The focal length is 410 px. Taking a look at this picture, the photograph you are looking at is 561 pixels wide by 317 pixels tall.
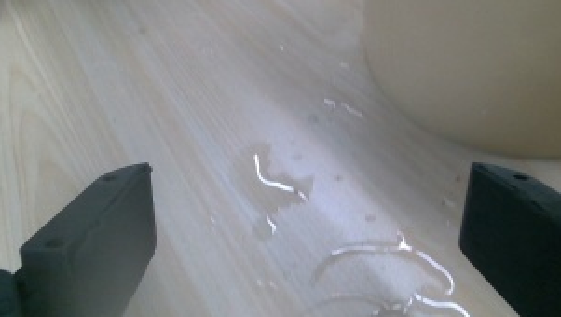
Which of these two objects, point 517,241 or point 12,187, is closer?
point 517,241

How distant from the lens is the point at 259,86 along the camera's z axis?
0.685 feet

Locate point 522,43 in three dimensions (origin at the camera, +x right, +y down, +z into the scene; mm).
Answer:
(74, -35, 125)

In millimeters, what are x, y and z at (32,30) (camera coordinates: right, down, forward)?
(-164, -84, 262)

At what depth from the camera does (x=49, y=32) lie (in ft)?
0.847

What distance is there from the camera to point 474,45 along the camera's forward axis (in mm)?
134

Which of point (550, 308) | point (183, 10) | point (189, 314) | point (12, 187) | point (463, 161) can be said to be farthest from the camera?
point (183, 10)

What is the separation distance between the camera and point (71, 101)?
0.219 meters

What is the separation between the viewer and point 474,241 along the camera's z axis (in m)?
0.087

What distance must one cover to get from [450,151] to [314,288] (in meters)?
0.082

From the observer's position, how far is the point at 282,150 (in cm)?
18.5

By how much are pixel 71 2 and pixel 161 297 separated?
0.224 meters

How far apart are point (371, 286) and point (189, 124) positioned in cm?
11.4

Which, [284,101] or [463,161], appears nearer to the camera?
[463,161]

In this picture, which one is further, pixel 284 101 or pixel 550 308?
pixel 284 101

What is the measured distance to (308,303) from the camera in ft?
0.481

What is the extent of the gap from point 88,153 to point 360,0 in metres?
0.172

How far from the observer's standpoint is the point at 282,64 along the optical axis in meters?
0.215

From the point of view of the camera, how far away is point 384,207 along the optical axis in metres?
0.163

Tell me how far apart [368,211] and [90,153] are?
136 millimetres

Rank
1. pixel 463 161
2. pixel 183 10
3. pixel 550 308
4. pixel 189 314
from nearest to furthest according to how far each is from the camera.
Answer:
1. pixel 550 308
2. pixel 189 314
3. pixel 463 161
4. pixel 183 10

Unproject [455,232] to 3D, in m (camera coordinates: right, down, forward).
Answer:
(0.066, 0.028, 0.154)

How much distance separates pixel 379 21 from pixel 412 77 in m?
0.027
